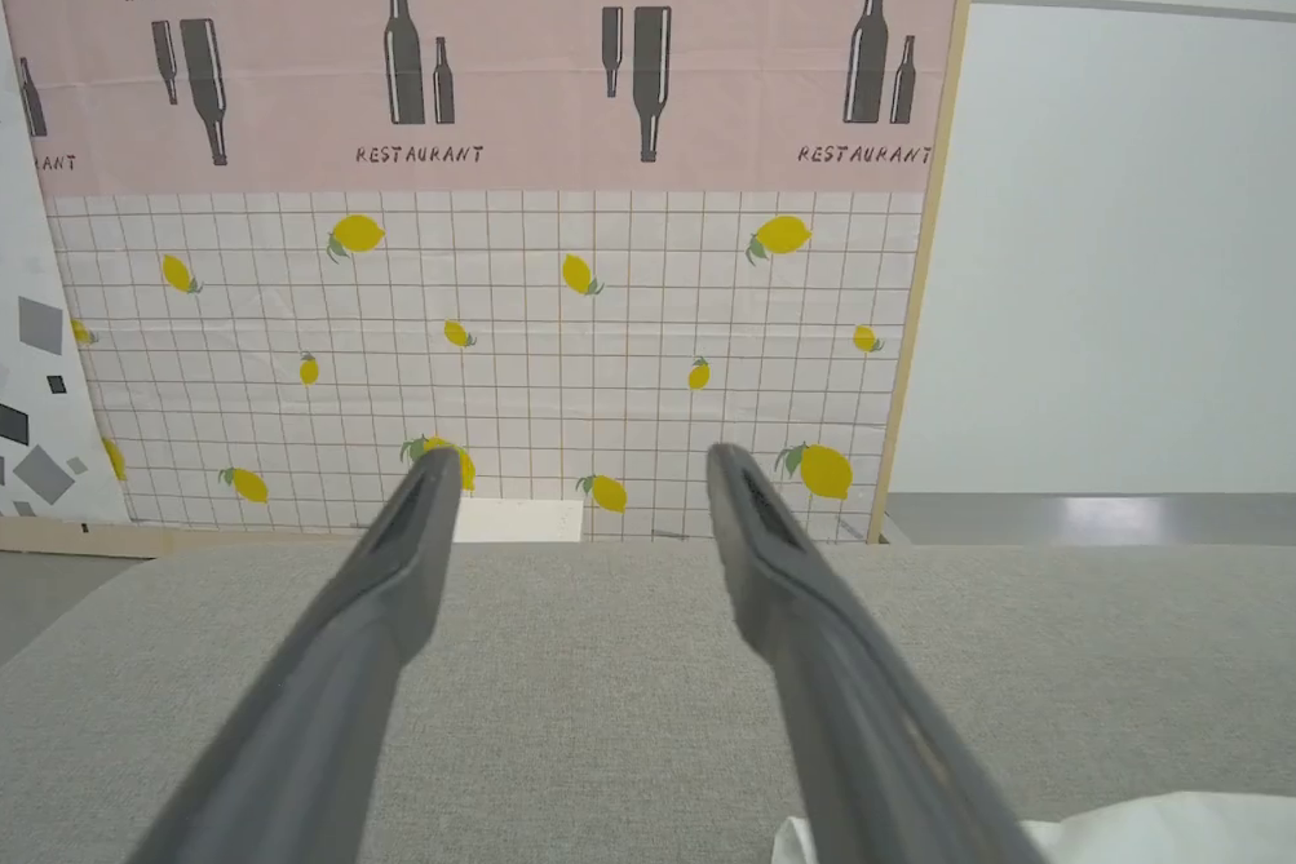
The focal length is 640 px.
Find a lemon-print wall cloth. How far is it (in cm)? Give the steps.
Pixel: (571, 384)
Edges: (86, 363), (896, 366)
Size in the image = √((896 - 86)² + (366 - 363)²) = 810 px
Real size ≈ 127.6 cm
Depth = focal length × real size / size in the image = 640 × 127.6 / 810 = 100.8 cm
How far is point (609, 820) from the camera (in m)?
0.280
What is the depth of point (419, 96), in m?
0.846
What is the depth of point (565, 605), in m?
0.431
